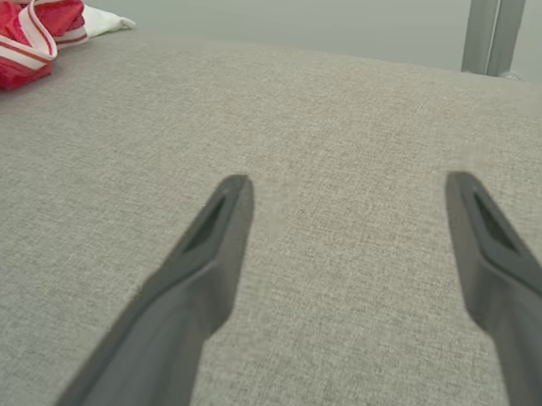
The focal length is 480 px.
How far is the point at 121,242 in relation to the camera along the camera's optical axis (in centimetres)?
25.9

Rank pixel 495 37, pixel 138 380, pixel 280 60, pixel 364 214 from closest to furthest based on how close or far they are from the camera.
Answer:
pixel 138 380, pixel 364 214, pixel 280 60, pixel 495 37

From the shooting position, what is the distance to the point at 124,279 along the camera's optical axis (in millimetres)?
242

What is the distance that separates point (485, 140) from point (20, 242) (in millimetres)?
277

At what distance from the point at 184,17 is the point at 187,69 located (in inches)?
17.46

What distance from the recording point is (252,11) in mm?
744

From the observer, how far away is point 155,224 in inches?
10.47

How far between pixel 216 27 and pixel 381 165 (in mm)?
592

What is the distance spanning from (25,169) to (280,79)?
7.57 inches

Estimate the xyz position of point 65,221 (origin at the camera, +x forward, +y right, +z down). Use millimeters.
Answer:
(277, -110, 9)

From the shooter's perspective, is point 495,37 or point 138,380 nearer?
point 138,380

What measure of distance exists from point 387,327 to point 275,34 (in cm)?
63.1

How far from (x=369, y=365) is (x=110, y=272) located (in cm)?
12.9

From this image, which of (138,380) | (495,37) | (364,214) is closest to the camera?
(138,380)

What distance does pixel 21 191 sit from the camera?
299 millimetres

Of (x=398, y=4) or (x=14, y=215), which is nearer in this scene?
(x=14, y=215)

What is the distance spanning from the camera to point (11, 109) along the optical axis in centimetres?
37.4

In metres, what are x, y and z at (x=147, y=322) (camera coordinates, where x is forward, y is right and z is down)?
(0.078, -0.018, 0.018)

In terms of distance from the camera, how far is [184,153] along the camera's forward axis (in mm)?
312

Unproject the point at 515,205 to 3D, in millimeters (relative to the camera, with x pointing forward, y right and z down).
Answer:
(251, 133, 2)

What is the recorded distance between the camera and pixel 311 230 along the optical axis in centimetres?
25.1

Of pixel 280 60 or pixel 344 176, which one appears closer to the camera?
pixel 344 176

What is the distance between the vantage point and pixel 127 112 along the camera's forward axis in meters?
0.359
